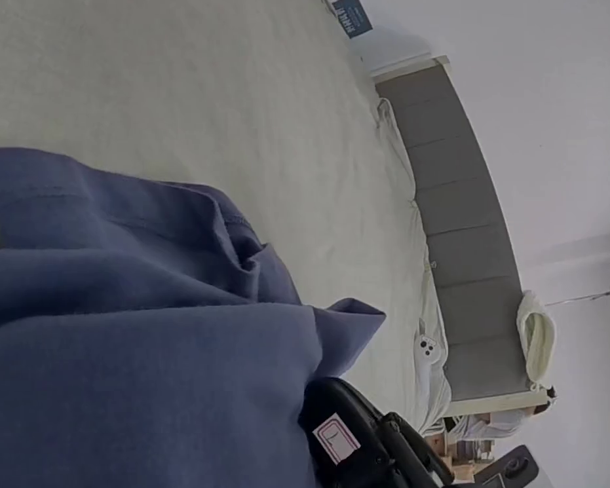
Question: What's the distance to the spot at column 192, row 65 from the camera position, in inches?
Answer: The spot at column 192, row 65 sits about 7.9 in away.

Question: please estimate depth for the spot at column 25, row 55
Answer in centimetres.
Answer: Somewhere near 9.5 cm.

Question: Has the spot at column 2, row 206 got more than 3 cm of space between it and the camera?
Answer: Yes

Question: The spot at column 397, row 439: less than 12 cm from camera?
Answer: No

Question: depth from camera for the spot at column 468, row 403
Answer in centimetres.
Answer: It's roughly 92.4 cm from the lens.

